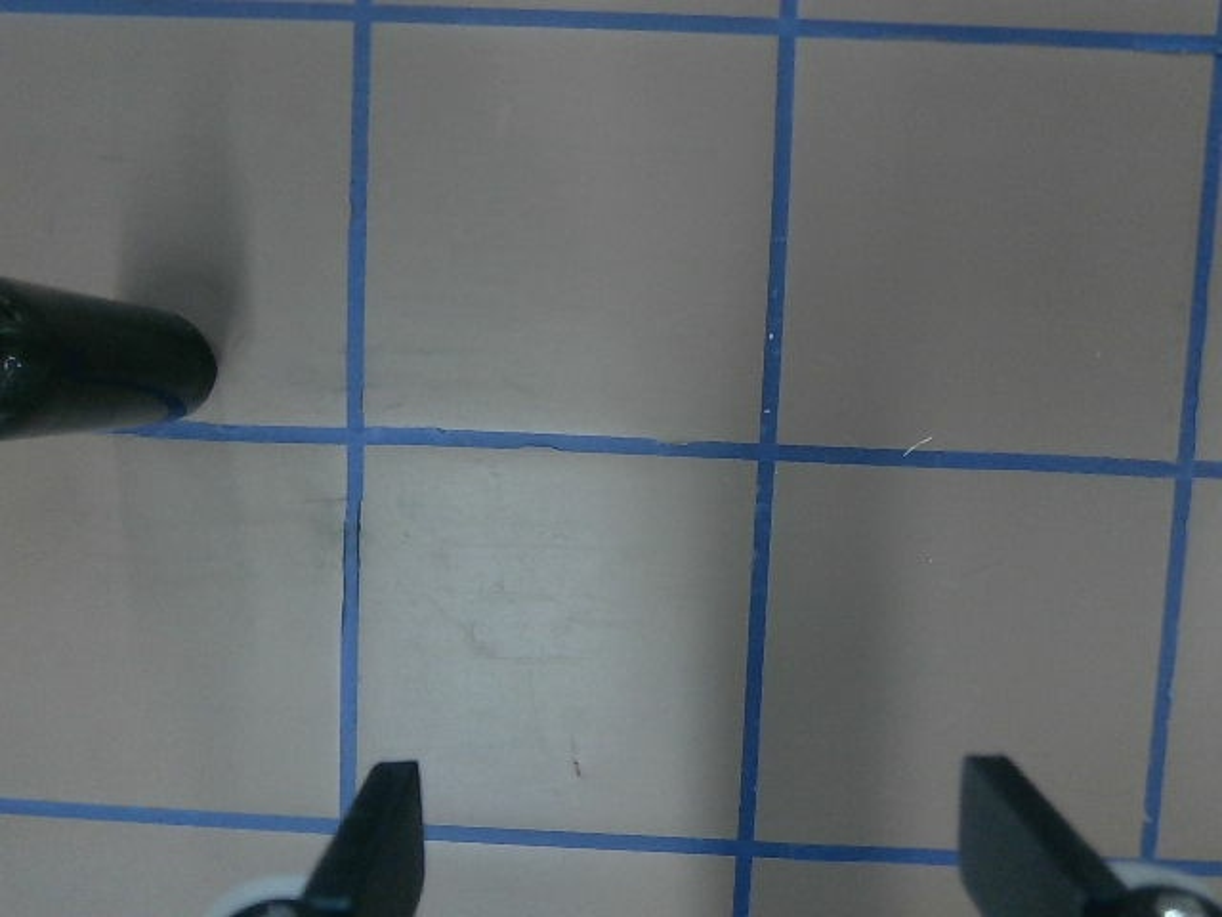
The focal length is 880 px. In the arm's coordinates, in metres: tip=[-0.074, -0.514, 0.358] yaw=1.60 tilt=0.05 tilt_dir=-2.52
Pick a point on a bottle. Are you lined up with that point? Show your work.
Bottle: at (86, 362)
Where the gripper would land: (656, 522)
Error right in the image ≈ -0.257 m
Error up in the image ≈ 0.092 m
Image right, in the arm's axes = (cos(yaw), sin(yaw)) = (cos(1.60), sin(1.60)) = (-0.029, 1.000)
Image up, in the arm's axes = (-sin(yaw), cos(yaw)) = (-1.000, -0.029)
Move = error right × image right + error up × image up = -0.257 × (-0.029, 1.000) + 0.092 × (-1.000, -0.029) = (-0.085, -0.260) m
Goal = tip + move = (-0.074, -0.514) + (-0.085, -0.260) = (-0.159, -0.774) m
Distance to move = √((-0.085)² + (-0.260)²) = 0.274 m
Lined up (within 0.02 m)? 0.274 ≥ 0.02, so no
